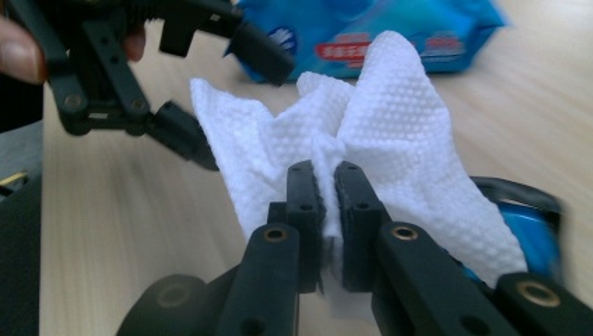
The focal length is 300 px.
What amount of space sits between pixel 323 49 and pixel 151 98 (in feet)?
0.584

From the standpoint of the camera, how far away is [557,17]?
0.270 m

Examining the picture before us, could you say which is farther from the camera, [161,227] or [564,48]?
[564,48]

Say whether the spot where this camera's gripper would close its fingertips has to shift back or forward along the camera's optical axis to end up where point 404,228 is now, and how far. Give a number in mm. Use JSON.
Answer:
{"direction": "back", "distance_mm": 44}

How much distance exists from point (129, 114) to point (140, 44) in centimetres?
6.0

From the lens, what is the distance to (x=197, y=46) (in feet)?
1.149

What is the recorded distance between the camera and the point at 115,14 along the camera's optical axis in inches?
5.61

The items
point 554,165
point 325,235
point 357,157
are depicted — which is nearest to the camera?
point 325,235

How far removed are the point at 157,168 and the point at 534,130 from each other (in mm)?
276

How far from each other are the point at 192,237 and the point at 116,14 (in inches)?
5.19

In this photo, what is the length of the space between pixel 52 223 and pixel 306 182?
0.237 meters

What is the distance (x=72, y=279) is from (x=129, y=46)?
152mm

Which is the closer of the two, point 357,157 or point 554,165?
point 357,157

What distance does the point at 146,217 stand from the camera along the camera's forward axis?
215 mm

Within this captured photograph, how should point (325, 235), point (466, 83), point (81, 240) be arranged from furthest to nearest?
1. point (466, 83)
2. point (81, 240)
3. point (325, 235)

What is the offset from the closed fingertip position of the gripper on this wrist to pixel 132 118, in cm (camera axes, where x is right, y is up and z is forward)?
(-7.9, 3.0, 1.7)

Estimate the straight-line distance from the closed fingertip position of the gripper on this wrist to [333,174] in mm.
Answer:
19

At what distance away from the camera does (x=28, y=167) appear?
141.8 cm

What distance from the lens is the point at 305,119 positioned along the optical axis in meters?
0.102

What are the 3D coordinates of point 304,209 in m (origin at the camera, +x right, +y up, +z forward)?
(0.002, -0.010, 0.076)

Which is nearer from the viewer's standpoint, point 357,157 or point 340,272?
point 340,272

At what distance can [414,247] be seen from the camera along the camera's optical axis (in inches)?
2.45

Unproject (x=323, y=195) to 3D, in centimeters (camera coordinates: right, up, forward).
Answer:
(0.8, -0.8, 8.8)

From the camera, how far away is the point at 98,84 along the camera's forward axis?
0.137 metres

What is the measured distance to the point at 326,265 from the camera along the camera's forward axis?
0.266 ft

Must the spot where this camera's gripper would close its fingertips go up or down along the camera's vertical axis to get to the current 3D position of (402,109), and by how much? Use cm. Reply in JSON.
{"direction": "up", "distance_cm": 3.0}

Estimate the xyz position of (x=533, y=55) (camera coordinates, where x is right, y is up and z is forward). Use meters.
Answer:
(0.195, 0.093, 0.247)
